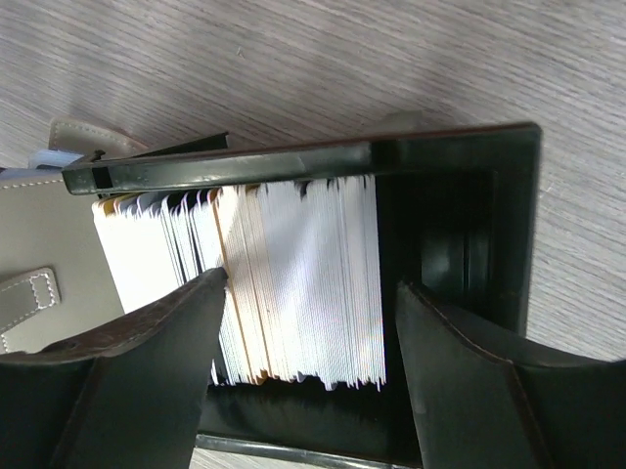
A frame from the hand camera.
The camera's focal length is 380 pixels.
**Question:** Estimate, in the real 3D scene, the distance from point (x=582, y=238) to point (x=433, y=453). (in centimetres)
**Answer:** 11.5 centimeters

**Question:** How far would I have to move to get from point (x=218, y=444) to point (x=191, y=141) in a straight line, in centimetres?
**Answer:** 13.8 centimeters

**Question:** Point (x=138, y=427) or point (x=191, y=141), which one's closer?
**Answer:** point (x=138, y=427)

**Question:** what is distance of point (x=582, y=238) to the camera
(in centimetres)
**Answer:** 15.9 centimeters

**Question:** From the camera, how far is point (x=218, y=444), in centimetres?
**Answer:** 16.0 centimeters

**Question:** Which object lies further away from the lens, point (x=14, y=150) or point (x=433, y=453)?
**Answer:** point (x=14, y=150)

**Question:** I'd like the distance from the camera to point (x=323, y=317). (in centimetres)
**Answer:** 14.8 centimeters

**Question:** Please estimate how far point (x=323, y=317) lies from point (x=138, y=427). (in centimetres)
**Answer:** 8.0 centimeters

